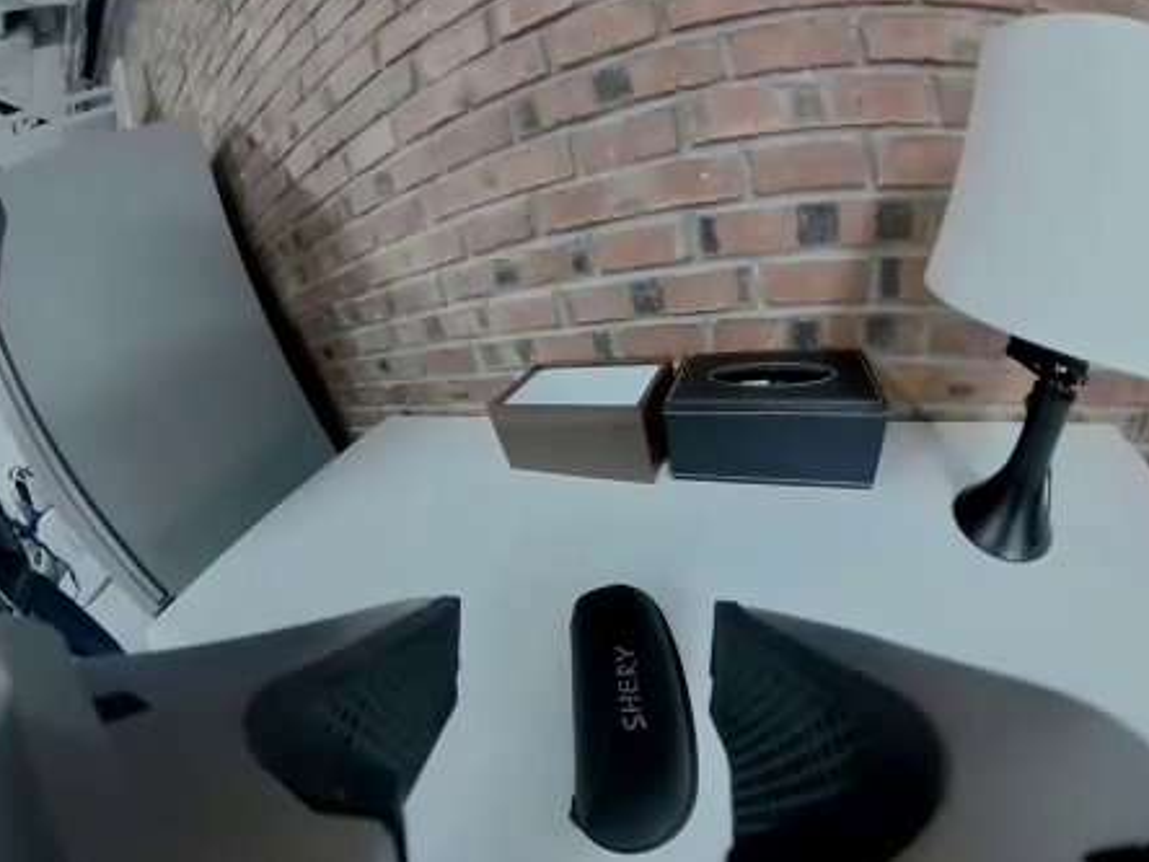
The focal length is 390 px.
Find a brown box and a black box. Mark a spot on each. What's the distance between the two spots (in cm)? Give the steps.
Brown box: at (573, 423), depth ≈ 42.3 cm
Black box: at (803, 420), depth ≈ 32.3 cm
Offset across the image ≈ 20.9 cm
Depth offset = 42.3 - 32.3 = 10.0 cm
Straight-line distance = √(offset across the image² + depth offset²) = √(20.9² + 10.0²) = 23.2 cm
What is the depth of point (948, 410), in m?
0.37
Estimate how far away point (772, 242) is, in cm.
37.1
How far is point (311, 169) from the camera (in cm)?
52.9
